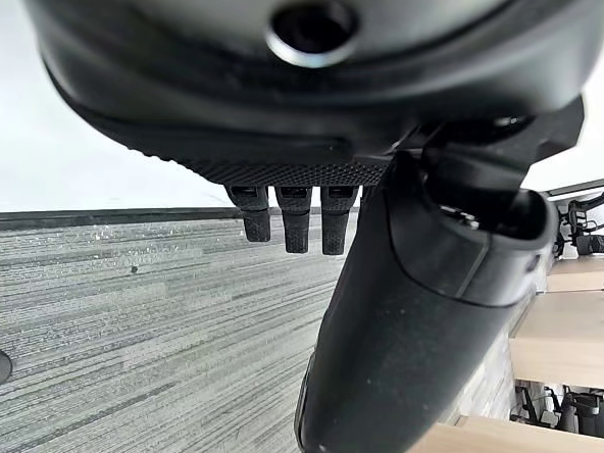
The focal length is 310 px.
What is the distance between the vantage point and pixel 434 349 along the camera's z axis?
6.0 cm

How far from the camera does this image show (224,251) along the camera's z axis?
30.66 inches

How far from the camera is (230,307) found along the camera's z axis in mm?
766

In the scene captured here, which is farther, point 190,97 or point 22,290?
point 22,290

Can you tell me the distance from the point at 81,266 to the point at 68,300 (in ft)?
0.194

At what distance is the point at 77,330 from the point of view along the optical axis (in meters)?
0.550

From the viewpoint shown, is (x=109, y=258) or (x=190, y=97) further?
(x=109, y=258)

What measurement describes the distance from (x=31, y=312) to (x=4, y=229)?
0.135 metres

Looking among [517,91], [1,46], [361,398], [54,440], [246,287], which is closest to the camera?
[517,91]

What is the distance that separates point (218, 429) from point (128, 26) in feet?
2.744

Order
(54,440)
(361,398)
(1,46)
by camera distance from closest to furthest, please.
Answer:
(361,398)
(1,46)
(54,440)

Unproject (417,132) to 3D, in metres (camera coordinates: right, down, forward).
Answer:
(0.021, -0.017, 0.057)

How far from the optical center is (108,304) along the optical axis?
588 mm

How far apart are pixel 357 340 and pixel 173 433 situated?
74.5cm

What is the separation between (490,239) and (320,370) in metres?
0.051

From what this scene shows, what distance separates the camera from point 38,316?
515 millimetres

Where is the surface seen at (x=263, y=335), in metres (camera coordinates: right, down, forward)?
(-0.102, 0.292, 0.826)

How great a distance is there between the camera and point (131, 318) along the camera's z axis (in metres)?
0.611

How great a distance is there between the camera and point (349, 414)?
2.85 inches

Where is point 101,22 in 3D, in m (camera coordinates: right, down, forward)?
(-0.026, -0.027, 0.044)

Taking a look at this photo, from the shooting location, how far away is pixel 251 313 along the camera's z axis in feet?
2.649

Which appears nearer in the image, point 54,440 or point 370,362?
point 370,362

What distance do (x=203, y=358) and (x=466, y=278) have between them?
75.2 centimetres
